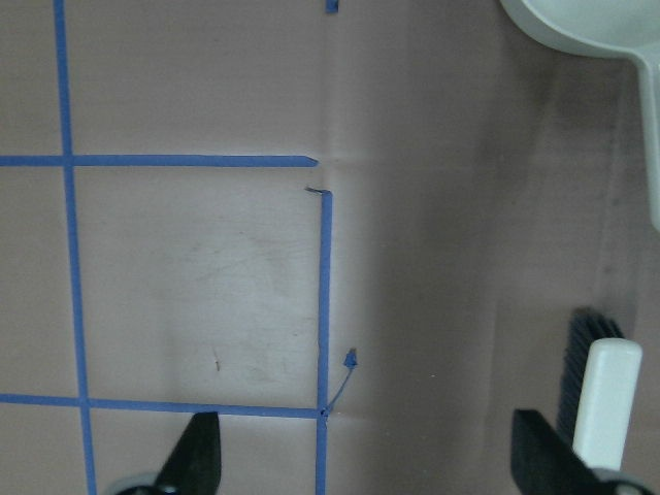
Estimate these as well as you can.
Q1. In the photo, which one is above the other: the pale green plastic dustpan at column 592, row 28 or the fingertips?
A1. the pale green plastic dustpan at column 592, row 28

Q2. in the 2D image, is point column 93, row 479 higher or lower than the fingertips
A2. lower

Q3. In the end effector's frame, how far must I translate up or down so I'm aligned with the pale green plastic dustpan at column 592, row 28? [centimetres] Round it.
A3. 21 centimetres up

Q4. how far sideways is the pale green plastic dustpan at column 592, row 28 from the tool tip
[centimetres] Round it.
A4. 19 centimetres to the right

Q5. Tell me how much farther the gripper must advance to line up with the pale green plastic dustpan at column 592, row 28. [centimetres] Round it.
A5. around 25 centimetres

